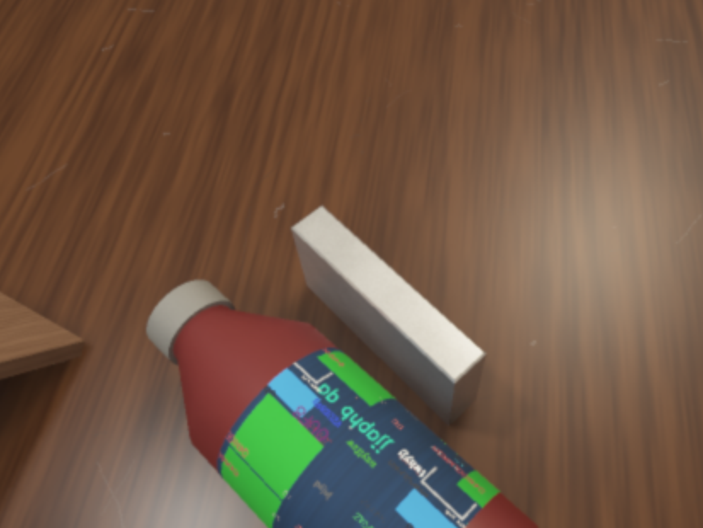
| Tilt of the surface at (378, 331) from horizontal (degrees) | 90 |
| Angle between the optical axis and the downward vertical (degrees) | 32 |
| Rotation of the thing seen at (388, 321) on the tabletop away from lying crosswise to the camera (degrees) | 49 |
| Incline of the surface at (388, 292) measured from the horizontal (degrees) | 0 |
